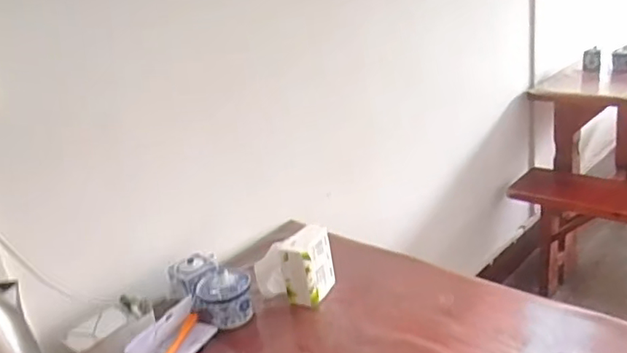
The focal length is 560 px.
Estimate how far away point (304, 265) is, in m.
0.977
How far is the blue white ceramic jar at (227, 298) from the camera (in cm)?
97.9
